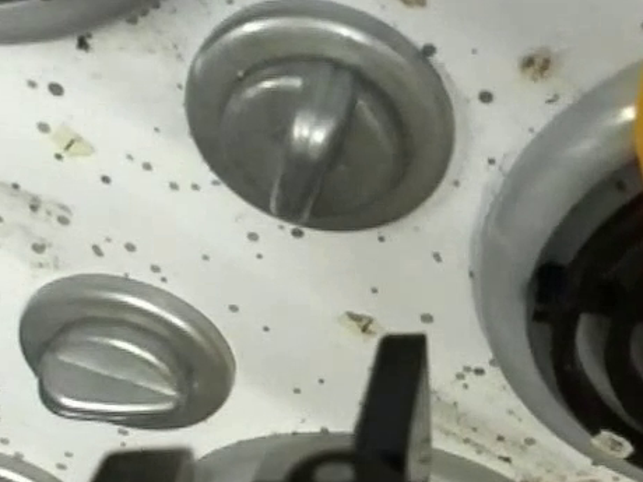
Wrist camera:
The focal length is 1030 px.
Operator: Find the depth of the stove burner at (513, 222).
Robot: about 20.5cm
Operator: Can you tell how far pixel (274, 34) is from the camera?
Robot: about 19.3cm
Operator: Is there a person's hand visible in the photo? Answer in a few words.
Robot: No, none visible
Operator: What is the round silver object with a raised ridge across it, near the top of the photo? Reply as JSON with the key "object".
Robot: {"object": "knob"}
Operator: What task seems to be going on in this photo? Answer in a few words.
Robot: Possibly handling something at a stove
